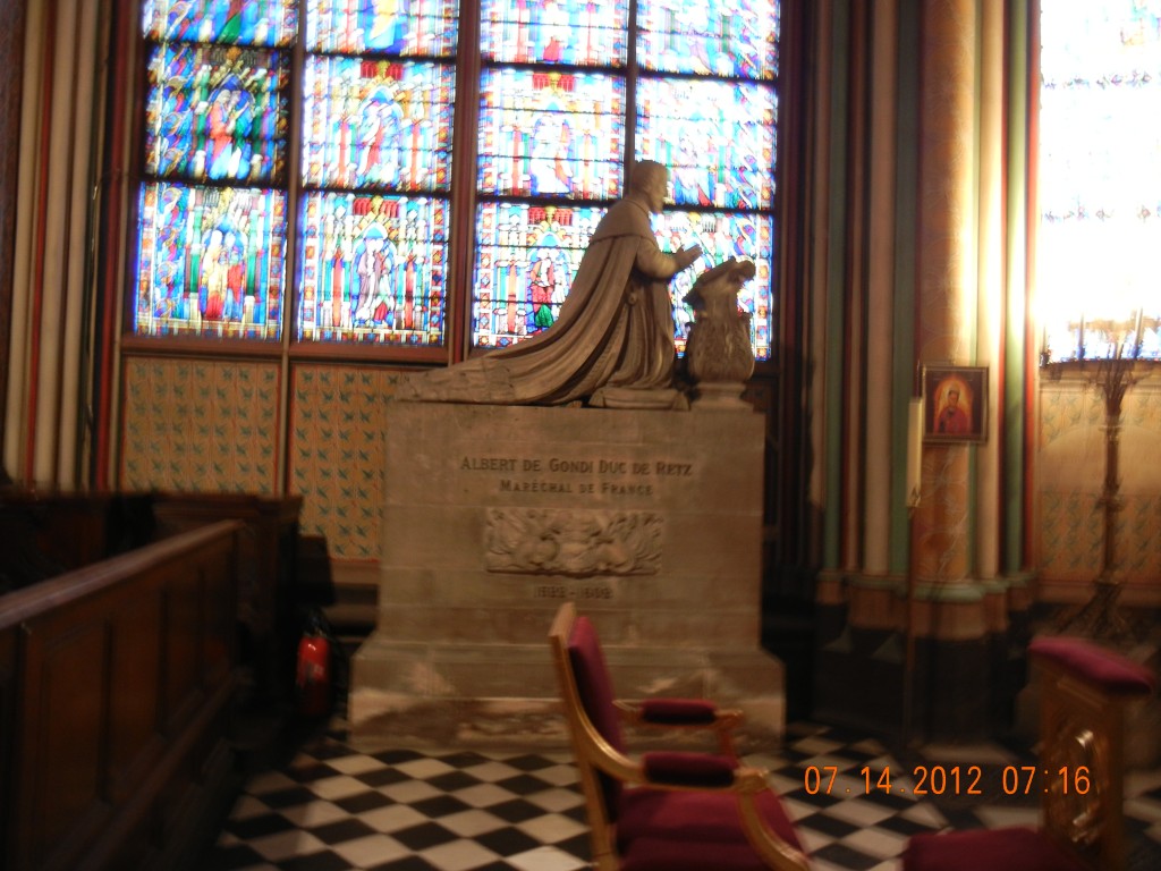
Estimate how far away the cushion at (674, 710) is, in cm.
310.0
